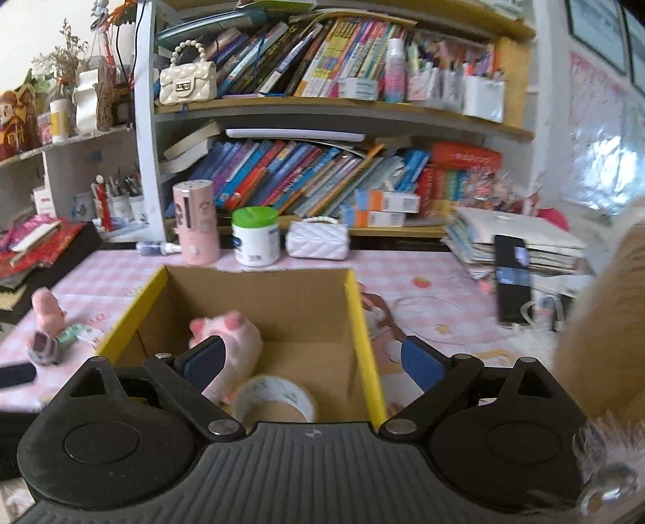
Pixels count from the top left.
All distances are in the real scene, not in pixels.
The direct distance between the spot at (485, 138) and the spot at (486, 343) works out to 29 in.
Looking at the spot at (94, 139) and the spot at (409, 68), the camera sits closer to the spot at (409, 68).
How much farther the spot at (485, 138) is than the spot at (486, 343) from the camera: 16 in.
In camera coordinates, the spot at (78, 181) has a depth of 30 in.
